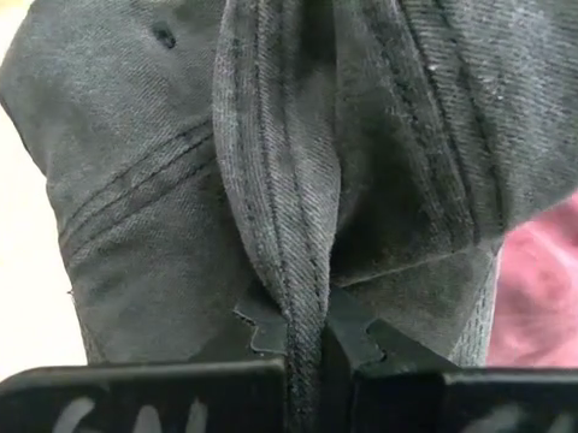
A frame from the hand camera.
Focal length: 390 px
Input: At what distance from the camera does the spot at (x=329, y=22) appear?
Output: Close to 0.09 m.
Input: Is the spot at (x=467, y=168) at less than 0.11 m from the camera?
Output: yes
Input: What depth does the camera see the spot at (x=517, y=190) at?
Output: That's 0.09 m.
